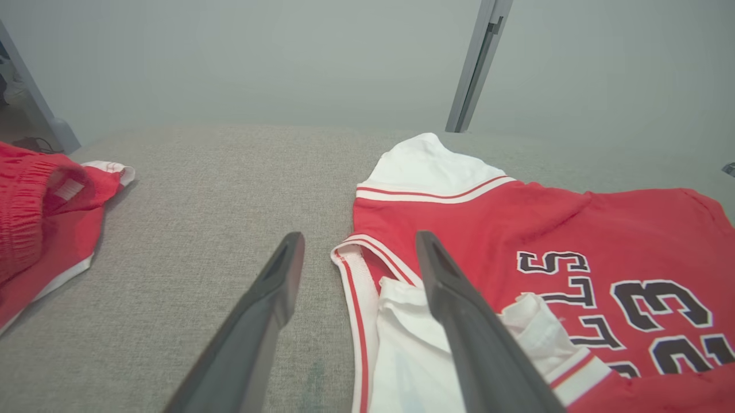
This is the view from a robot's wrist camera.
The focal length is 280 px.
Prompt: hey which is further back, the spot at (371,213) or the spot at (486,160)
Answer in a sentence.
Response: Checking the spot at (371,213) against the spot at (486,160), the farther from the camera turns out to be the spot at (486,160).

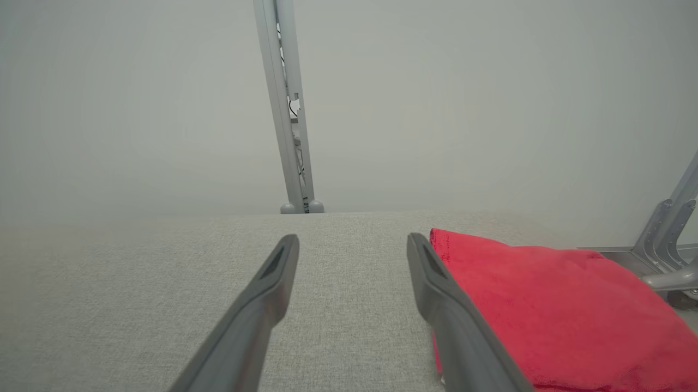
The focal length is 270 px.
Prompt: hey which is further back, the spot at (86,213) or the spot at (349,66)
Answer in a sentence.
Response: Checking the spot at (86,213) against the spot at (349,66), the farther from the camera turns out to be the spot at (86,213).

